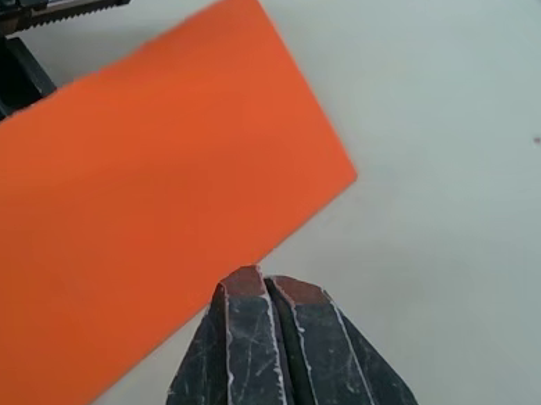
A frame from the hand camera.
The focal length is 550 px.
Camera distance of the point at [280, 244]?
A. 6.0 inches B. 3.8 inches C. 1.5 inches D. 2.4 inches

A

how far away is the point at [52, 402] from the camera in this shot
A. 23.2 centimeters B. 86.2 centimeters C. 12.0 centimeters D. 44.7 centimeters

C

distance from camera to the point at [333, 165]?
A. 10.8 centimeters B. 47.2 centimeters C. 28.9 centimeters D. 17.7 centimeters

D

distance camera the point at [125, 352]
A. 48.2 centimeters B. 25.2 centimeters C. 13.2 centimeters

C

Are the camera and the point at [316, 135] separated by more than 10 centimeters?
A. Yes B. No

A

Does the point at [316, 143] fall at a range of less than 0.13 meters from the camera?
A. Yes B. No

B

